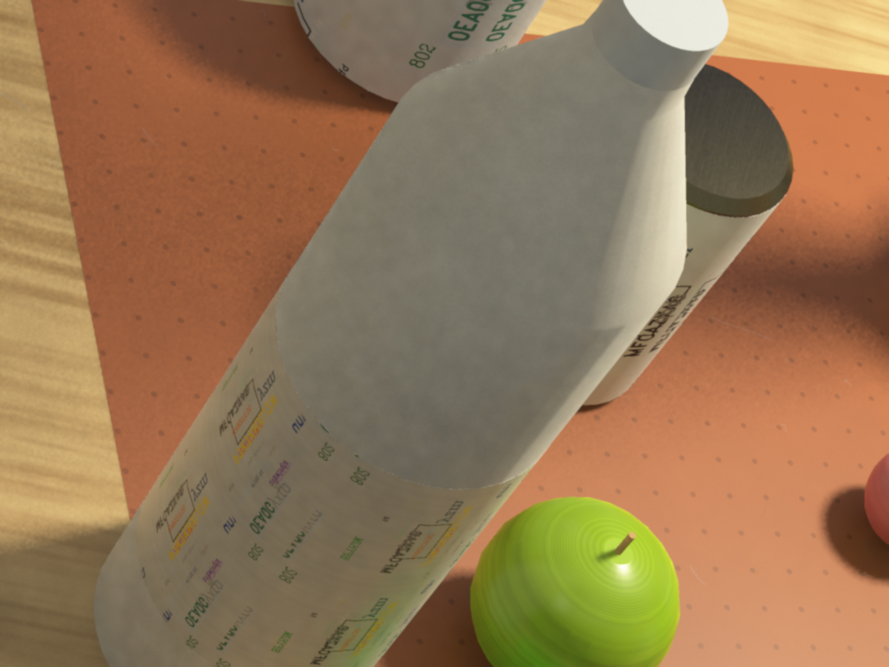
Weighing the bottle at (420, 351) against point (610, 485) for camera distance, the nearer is the bottle at (420, 351).
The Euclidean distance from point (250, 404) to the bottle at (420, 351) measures 8 cm.
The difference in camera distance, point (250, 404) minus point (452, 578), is -17 cm.
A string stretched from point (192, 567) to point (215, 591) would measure 1 cm.
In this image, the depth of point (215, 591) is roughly 93 cm.
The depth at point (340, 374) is 85 cm.
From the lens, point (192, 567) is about 93 cm away.
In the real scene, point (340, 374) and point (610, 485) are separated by 28 cm, point to point.
